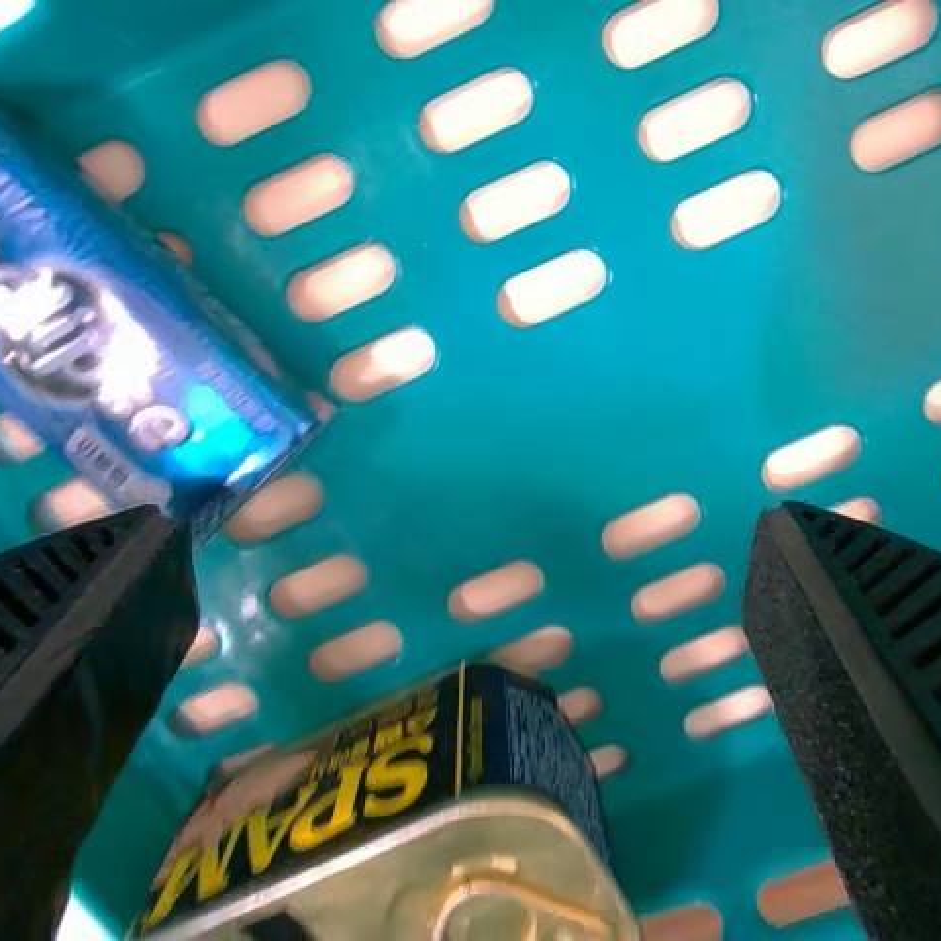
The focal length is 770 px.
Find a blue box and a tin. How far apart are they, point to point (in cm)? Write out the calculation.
Blue box: pixel (89, 324), depth ≈ 13.0 cm
Tin: pixel (512, 861), depth ≈ 13.0 cm
Difference in the image plane ≈ 11.7 cm
Depth difference = 13.0 - 13.0 = 0.0 cm
Straight-line distance = √(difference in the image plane² + depth difference²) = √(11.7² + 0.0²) = 11.7 cm
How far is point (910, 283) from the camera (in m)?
0.153
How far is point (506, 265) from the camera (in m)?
0.148
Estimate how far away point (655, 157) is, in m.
0.144
